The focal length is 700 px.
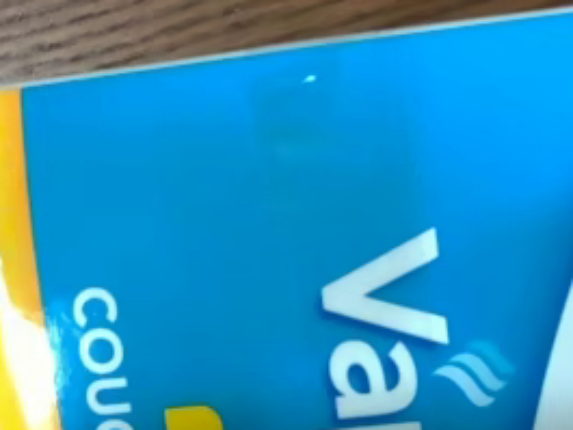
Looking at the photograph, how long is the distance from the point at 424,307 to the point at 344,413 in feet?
0.041

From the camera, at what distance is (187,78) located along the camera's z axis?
0.065 m

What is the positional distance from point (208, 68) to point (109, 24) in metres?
0.041

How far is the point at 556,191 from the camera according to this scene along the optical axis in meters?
0.059

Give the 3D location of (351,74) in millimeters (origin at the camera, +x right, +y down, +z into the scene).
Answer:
(6, -12, 61)

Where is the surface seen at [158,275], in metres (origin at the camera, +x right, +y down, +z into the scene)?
(-0.011, 0.006, 0.067)

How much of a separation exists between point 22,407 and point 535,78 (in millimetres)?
57

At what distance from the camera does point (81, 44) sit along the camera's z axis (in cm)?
10.1

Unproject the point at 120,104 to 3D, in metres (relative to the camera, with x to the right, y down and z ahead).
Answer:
(-0.014, -0.010, 0.066)

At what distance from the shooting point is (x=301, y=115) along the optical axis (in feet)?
0.206

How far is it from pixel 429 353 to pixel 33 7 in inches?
2.86

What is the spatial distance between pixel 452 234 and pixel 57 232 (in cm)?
3.6

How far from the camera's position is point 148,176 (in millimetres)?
67

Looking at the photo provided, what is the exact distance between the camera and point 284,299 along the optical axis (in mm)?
65

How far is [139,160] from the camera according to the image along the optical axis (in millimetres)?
67

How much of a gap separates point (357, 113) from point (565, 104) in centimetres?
1.8

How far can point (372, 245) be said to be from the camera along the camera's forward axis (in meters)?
0.063

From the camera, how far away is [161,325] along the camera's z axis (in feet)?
0.223
